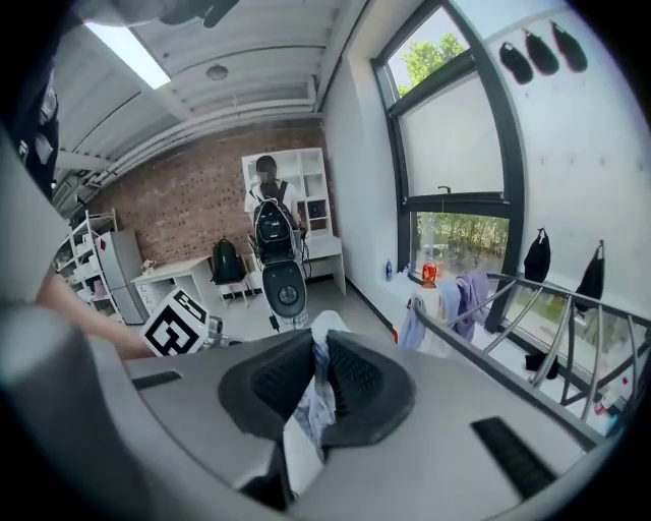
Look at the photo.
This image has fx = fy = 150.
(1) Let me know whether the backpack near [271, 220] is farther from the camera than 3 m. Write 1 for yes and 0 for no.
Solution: 0
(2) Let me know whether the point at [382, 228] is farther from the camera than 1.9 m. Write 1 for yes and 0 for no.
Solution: 0
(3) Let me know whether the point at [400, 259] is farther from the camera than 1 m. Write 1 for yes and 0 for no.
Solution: 1
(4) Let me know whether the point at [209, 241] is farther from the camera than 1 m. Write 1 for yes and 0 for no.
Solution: 1
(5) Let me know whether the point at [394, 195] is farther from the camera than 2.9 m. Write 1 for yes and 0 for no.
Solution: 0
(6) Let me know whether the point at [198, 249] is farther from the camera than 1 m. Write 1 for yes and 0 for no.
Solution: 1
